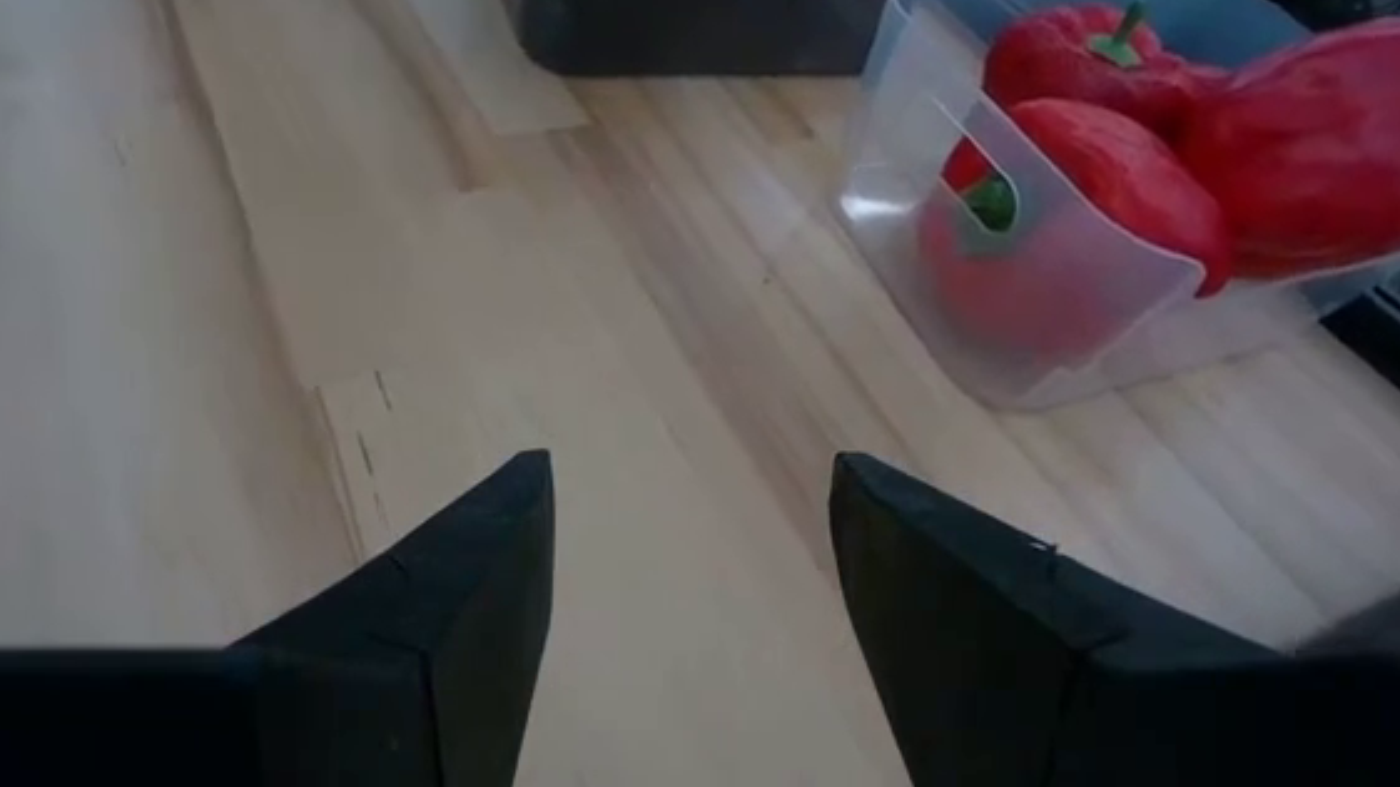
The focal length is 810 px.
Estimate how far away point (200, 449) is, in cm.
20.9
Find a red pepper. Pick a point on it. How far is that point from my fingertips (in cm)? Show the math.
Where the fingertips would meet: at (705, 485), depth ≈ 10.9 cm
Red pepper: at (1296, 145), depth ≈ 24.4 cm
Forward = object depth - fingertip depth = 24.4 - 10.9 = 13.5 cm
Right of the fingertips ≈ 19.3 cm
Down from the fingertips ≈ -8.0 cm
Distance = sqrt(forward^2 + right^2 + down^2) = sqrt(13.5^2 + 19.3^2 + (-8.0)^2) = 24.9 cm
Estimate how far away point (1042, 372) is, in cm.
26.1
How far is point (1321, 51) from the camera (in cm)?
24.9
